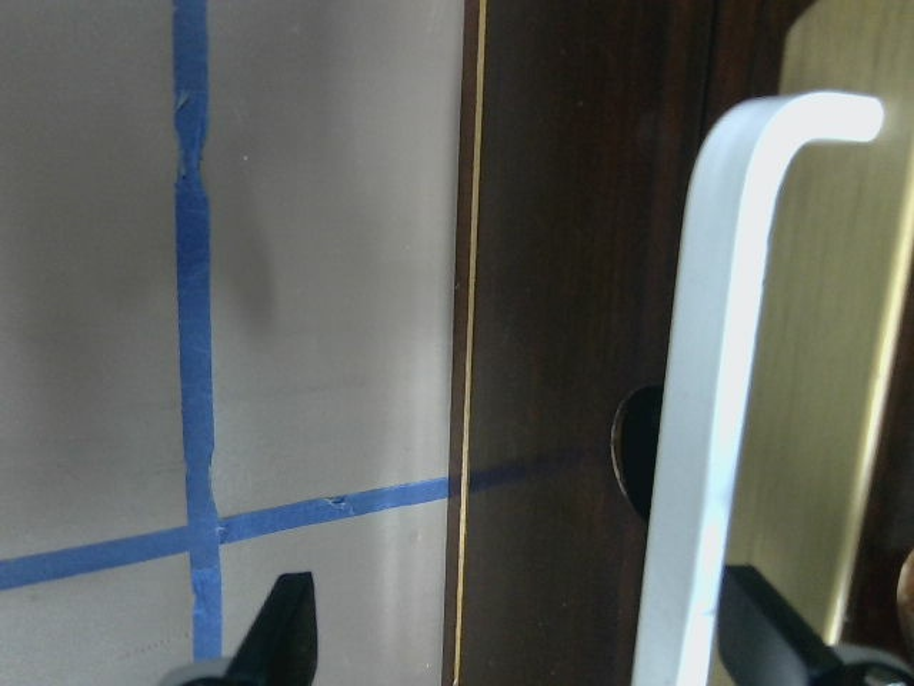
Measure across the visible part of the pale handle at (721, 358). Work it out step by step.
True span ≈ 10.3 cm
Opposite edges: (638, 625), (804, 95)
Apparent span = √((804 − 638)² + (625 − 95)²) = 555 px
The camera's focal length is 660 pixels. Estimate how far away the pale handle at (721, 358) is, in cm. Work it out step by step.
Depth = focal length × true span / apparent span = 660 × 10.3 / 555 = 12.2 cm
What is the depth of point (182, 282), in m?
0.22
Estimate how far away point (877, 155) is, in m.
0.11
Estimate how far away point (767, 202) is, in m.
0.11
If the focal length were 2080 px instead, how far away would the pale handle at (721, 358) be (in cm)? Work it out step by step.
Depth = focal length × true span / apparent span = 2080 × 10.3 / 555 = 38.6 cm
